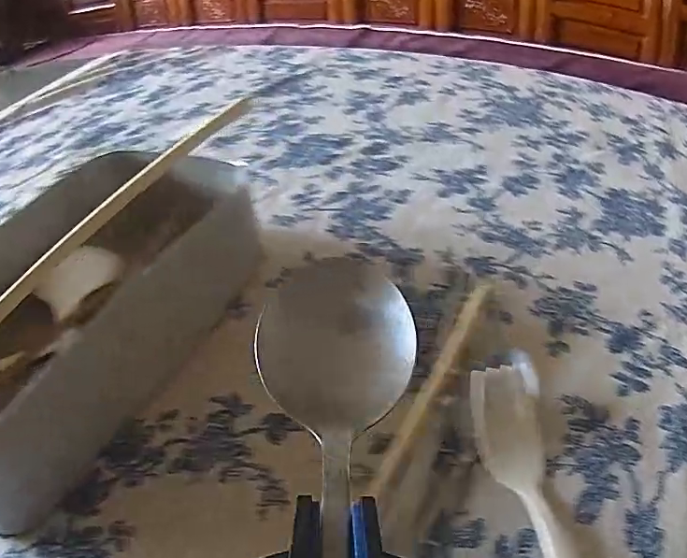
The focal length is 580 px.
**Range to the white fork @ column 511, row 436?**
20.6 cm

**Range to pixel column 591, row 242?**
31.9 cm

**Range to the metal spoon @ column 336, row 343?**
14.9 cm

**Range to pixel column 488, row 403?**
20.8 cm

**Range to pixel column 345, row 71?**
58.4 cm

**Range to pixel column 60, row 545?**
18.3 cm

